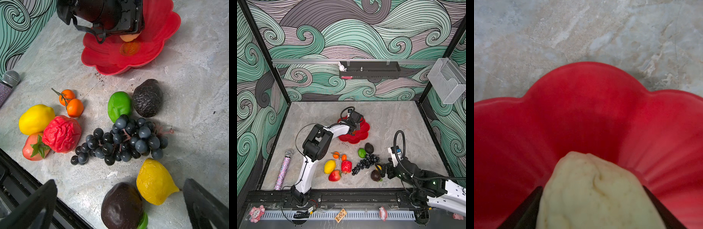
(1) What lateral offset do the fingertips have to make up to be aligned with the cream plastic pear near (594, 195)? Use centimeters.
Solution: 0.3 to the right
